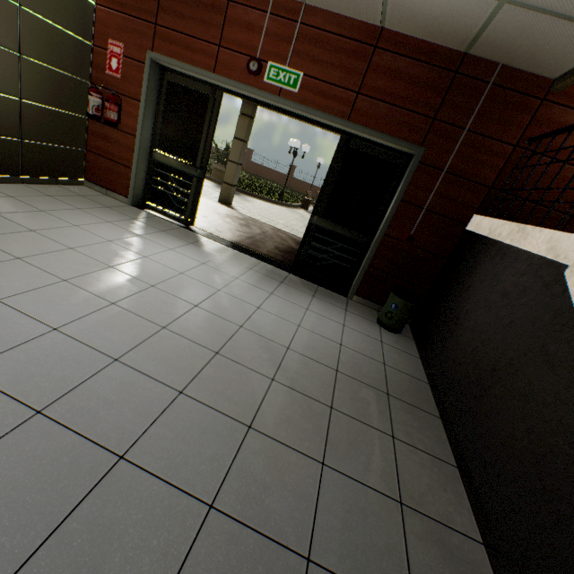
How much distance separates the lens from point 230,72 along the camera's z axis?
3959 millimetres

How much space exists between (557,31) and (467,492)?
150 inches

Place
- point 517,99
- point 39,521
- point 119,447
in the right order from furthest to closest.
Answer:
1. point 517,99
2. point 119,447
3. point 39,521

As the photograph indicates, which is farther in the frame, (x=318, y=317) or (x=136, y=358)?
(x=318, y=317)

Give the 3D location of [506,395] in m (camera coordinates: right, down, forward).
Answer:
(1.59, 0.79, 2.09)

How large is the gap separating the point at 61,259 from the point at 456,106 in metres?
4.70

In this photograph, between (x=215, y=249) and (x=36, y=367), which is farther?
(x=215, y=249)

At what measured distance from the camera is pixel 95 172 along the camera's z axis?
4.96 m

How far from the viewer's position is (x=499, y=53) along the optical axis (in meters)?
3.06

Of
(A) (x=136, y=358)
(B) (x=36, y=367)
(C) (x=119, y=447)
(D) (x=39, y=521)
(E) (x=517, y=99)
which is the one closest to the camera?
(D) (x=39, y=521)

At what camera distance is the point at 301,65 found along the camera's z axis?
12.2 ft

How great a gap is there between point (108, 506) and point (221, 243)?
3.96m

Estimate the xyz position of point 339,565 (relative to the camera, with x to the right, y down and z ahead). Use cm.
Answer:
(24, 128, 132)

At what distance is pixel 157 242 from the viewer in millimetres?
3934

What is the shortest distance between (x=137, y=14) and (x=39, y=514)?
565 cm

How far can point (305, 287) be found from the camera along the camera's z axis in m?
4.32

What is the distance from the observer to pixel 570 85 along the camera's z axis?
2988 millimetres

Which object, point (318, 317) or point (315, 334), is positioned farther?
point (318, 317)

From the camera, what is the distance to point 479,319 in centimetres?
282

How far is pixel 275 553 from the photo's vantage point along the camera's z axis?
128 centimetres

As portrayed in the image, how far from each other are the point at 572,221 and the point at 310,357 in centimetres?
369

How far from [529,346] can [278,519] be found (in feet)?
6.69

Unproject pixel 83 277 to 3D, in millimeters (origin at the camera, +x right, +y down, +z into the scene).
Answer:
(-1868, -87, 2639)
